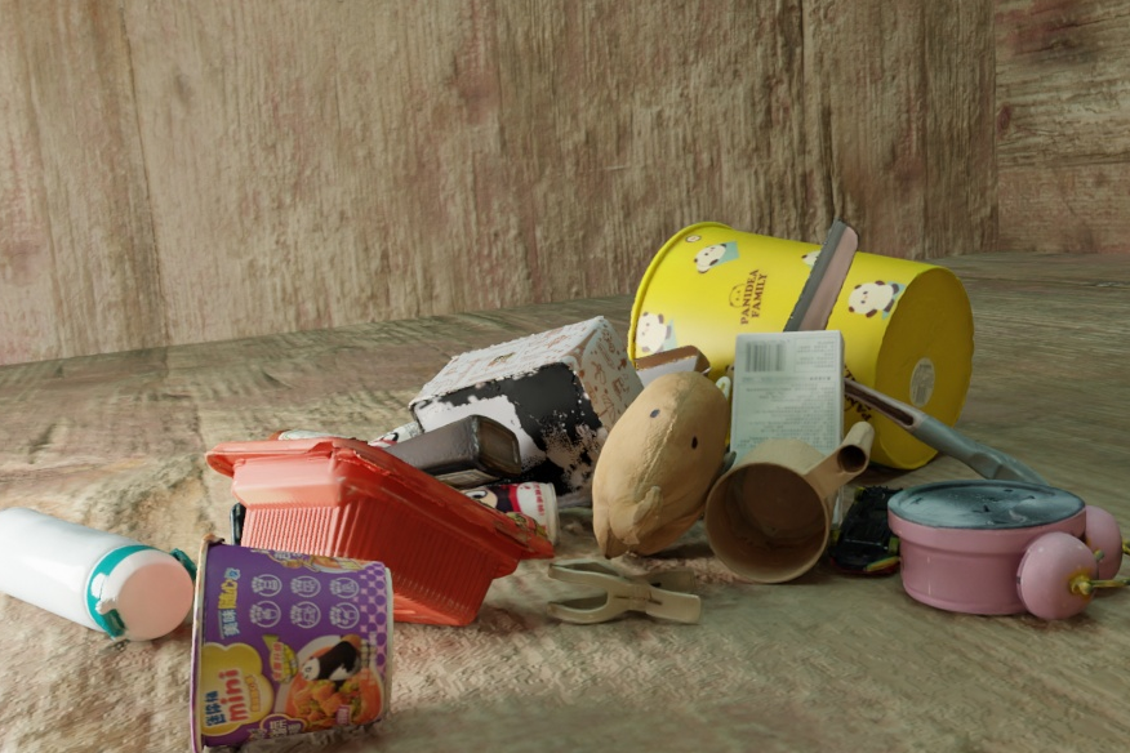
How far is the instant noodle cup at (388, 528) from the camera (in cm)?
73.8
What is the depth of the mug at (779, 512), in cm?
82.8
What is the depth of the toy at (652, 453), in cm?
79.7
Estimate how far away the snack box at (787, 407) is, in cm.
92.3
